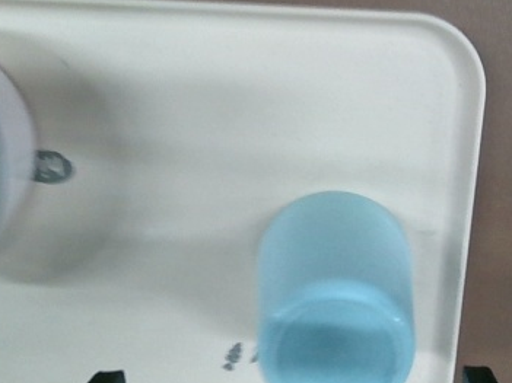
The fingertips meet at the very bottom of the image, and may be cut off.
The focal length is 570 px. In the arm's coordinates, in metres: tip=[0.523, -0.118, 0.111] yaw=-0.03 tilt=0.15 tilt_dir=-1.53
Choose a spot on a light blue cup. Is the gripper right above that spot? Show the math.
Light blue cup: at (336, 262)
Spot straight below the gripper: (301, 325)
Gap right in the image ≈ 0.013 m
Gap up in the image ≈ 0.013 m
Image right, in the arm's axes = (cos(yaw), sin(yaw)) = (cos(-0.03), sin(-0.03)) = (1.000, -0.030)
Image up, in the arm's axes = (-sin(yaw), cos(yaw)) = (0.030, 1.000)
Move = gap right · image right + gap up · image up = 0.013 · (1.000, -0.030) + 0.013 · (0.030, 1.000) = (0.013, 0.013) m
New position = tip + move = (0.523, -0.118) + (0.013, 0.013) = (0.536, -0.105) m
Length of the move = √(0.013² + 0.013²) = 0.018 m
Lined up (within 0.02 m)? 0.018 < 0.02, so yes
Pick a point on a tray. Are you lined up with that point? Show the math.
Tray: at (197, 115)
Spot straight below the gripper: (301, 325)
Gap right in the image ≈ -0.049 m
Gap up in the image ≈ 0.062 m
Image right, in the arm's axes = (cos(yaw), sin(yaw)) = (cos(-0.03), sin(-0.03)) = (1.000, -0.030)
Image up, in the arm's axes = (-sin(yaw), cos(yaw)) = (0.030, 1.000)
Move = gap right · image right + gap up · image up = -0.049 · (1.000, -0.030) + 0.062 · (0.030, 1.000) = (-0.047, 0.063) m
New position = tip + move = (0.523, -0.118) + (-0.047, 0.063) = (0.476, -0.055) m
Length of the move = √((-0.047)² + 0.063²) = 0.079 m
Lined up (within 0.02 m)? 0.079 ≥ 0.02, so no
